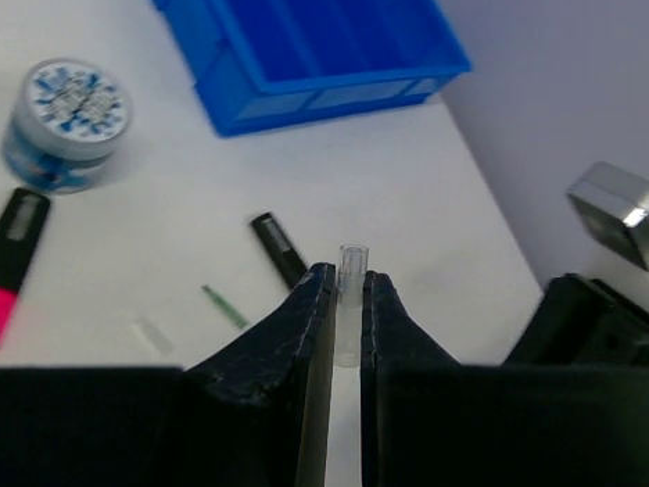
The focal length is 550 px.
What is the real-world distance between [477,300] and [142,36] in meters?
0.444

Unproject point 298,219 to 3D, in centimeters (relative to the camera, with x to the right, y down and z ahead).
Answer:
(-2.3, -2.2, 51.1)

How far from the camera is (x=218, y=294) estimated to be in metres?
0.435

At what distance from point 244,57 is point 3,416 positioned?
43.0 centimetres

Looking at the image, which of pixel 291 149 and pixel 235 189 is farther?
pixel 291 149

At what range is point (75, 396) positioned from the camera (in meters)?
0.035

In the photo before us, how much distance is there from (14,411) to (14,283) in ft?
1.149

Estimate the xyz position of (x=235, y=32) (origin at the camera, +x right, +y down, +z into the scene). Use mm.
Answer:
(-71, -168, 435)

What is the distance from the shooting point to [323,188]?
1.793 feet

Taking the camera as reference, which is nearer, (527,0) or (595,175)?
(595,175)

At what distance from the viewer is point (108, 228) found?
40.3 cm

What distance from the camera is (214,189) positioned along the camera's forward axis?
1.539 ft

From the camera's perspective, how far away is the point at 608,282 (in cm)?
25.6

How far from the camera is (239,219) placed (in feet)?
1.550

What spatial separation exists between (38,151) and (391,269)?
0.335 m

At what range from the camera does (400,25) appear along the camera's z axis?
69.6 centimetres

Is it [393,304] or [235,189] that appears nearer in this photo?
[393,304]
